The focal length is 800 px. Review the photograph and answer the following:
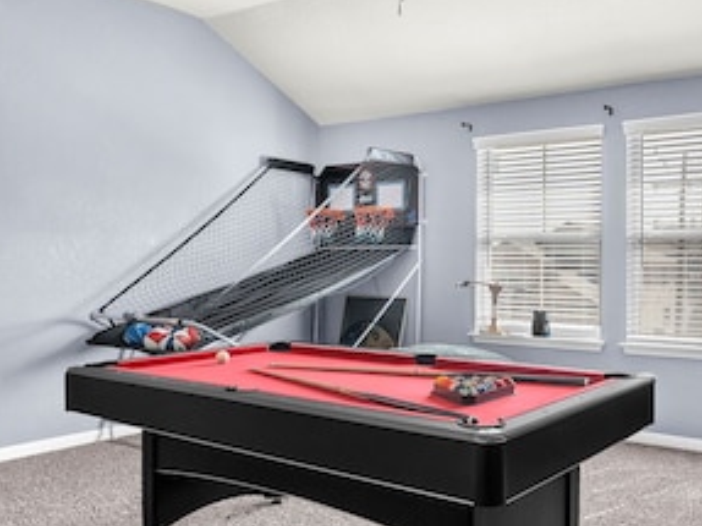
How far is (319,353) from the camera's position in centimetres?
358

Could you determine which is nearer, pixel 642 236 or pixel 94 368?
pixel 94 368

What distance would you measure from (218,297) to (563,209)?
246 centimetres

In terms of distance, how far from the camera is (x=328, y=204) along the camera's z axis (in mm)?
6603

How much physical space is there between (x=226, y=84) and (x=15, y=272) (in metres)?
2.04

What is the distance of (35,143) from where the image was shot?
523cm

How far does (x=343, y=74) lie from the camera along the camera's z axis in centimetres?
608

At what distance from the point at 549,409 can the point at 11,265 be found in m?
3.92

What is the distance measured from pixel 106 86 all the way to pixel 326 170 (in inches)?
73.0

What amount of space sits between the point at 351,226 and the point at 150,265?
1.55 metres

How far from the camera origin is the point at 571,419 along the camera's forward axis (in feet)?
7.06

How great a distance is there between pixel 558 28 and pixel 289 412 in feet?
11.1

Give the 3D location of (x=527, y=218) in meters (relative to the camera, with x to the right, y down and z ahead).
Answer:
(1.29, -0.32, 5.65)

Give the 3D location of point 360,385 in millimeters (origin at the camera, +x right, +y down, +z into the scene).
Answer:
(45, 420, 2760)

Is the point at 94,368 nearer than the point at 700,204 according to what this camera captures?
Yes

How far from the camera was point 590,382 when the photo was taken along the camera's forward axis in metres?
2.63

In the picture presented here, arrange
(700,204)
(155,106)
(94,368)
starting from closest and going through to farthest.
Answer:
(94,368), (700,204), (155,106)

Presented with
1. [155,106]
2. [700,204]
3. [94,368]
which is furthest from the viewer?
[155,106]

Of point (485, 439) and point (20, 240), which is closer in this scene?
point (485, 439)

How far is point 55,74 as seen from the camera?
17.4 ft

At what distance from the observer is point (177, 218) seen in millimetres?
5955

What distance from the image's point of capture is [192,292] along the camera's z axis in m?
6.06

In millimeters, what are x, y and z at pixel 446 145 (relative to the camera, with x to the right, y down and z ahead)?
(756, -909, 6132)
